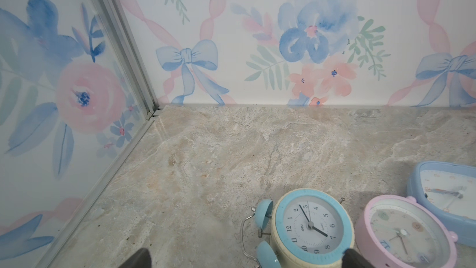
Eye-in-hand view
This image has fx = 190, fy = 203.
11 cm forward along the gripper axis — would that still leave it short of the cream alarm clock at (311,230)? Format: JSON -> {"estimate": false}
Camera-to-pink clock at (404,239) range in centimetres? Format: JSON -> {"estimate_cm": 21.1}
